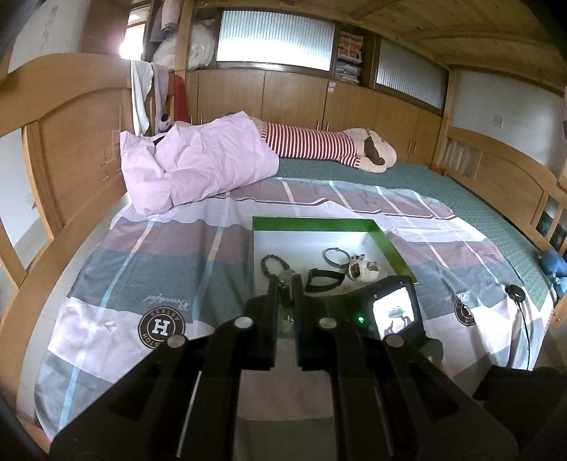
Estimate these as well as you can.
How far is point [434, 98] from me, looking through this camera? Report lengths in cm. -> about 121.6 centimetres
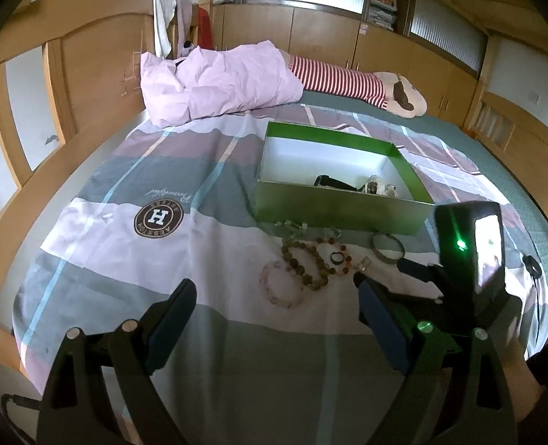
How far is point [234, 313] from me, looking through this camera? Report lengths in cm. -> about 22.1 centimetres
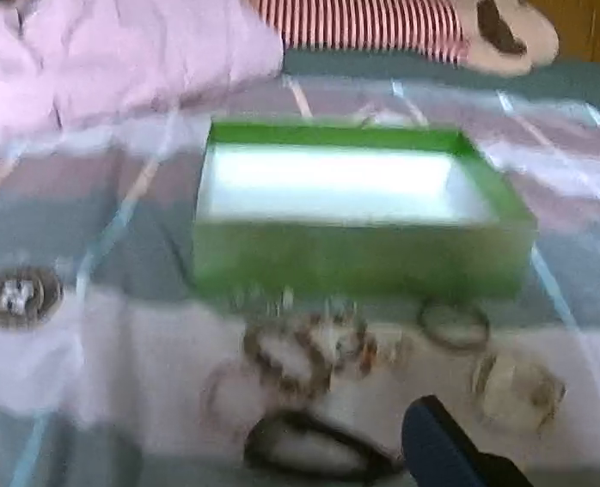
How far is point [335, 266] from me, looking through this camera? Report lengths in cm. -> about 39.6 centimetres
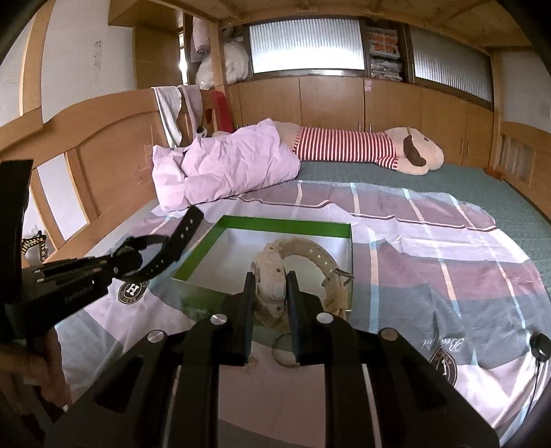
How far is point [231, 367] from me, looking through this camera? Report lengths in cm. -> about 24.1 centimetres
